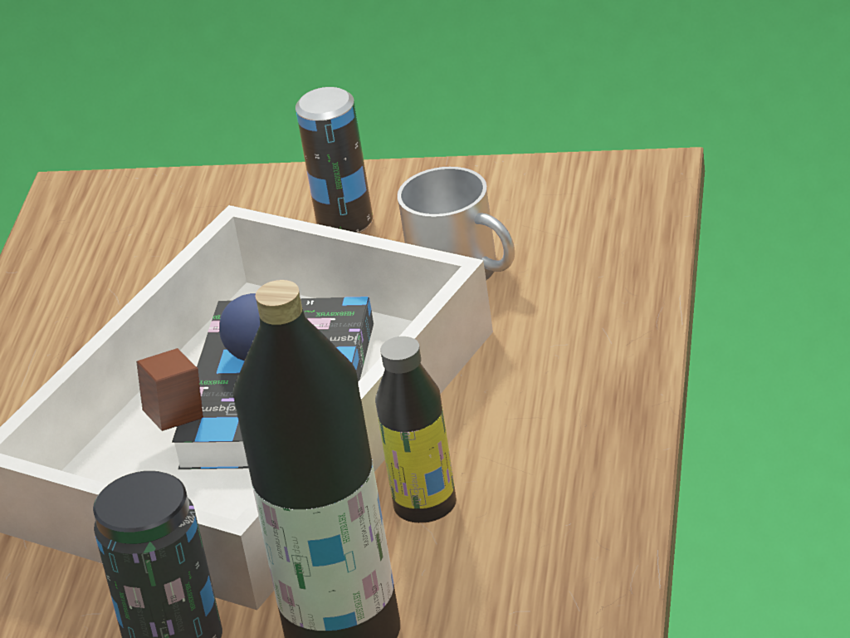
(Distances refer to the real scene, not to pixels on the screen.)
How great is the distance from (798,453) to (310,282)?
1360 millimetres

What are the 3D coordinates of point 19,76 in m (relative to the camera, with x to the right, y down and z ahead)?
(-0.723, -0.432, 4.620)

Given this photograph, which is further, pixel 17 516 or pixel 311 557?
pixel 17 516

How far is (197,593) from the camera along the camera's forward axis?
1.90 m

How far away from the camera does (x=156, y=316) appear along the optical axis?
7.286 ft

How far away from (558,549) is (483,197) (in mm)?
393

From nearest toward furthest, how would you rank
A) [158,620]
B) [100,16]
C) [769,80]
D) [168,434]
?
[158,620]
[168,434]
[769,80]
[100,16]

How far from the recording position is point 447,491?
6.662 feet

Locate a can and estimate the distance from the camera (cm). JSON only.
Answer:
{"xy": [334, 159], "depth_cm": 232.7}

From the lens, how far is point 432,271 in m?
2.21

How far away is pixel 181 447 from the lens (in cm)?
211.3

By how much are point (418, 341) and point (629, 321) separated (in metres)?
0.21

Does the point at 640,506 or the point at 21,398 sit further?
the point at 21,398

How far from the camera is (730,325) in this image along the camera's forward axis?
374.8 cm

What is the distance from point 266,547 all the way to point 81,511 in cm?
21.1

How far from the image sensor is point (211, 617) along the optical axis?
1924 millimetres

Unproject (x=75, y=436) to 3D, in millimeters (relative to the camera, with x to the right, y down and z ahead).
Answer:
(-290, 98, 2153)

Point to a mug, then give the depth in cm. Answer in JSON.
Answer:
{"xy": [453, 216], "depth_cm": 224.2}

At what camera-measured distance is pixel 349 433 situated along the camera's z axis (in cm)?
180.4
